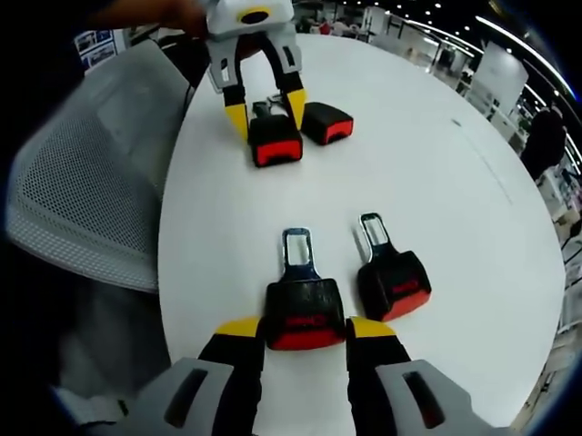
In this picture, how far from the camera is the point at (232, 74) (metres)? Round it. about 0.15 metres
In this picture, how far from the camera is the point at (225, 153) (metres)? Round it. about 0.21 metres
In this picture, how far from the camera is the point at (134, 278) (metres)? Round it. about 0.12 metres
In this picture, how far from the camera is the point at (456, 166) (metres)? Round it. about 0.23 metres
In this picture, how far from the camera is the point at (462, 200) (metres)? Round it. about 0.20 metres
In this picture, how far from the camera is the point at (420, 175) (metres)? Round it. about 0.21 metres
